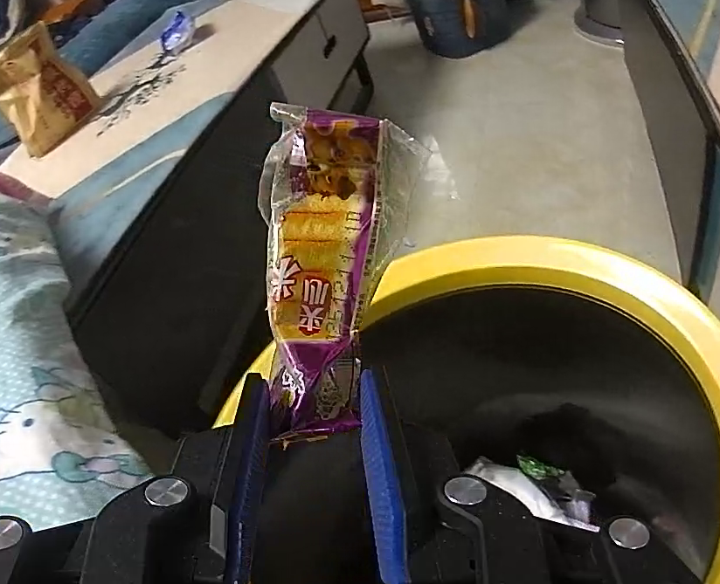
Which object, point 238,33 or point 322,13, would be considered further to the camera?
point 322,13

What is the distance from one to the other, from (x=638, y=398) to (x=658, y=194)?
84.1 centimetres

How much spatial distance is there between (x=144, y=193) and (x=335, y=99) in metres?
0.721

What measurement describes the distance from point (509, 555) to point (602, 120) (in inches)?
51.43

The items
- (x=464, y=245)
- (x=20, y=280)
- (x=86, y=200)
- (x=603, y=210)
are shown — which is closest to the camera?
(x=464, y=245)

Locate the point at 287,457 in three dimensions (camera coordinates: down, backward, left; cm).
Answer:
(9.2, -28.7, 3.9)

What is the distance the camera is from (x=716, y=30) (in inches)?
20.35

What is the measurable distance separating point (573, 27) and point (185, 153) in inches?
54.39

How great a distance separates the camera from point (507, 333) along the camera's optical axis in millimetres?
319

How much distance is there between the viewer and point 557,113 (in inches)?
48.30

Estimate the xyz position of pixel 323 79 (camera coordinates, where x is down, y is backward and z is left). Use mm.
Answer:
(-499, -1200, 79)

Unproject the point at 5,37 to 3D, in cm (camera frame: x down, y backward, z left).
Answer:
(-123.7, -198.5, 170.2)

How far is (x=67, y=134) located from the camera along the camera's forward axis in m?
0.985

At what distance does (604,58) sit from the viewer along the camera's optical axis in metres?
1.334

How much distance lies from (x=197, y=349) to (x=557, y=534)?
0.791m

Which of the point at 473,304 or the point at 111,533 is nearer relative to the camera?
the point at 111,533

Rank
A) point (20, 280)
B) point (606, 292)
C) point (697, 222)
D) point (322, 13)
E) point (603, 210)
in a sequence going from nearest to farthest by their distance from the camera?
point (606, 292), point (20, 280), point (697, 222), point (603, 210), point (322, 13)

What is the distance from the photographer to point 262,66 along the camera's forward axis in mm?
916

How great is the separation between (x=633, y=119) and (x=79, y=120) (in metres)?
1.262

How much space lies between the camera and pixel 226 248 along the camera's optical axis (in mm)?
862

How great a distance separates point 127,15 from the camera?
1.652 metres

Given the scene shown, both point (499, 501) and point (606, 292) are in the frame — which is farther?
point (606, 292)

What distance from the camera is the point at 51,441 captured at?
0.777 feet
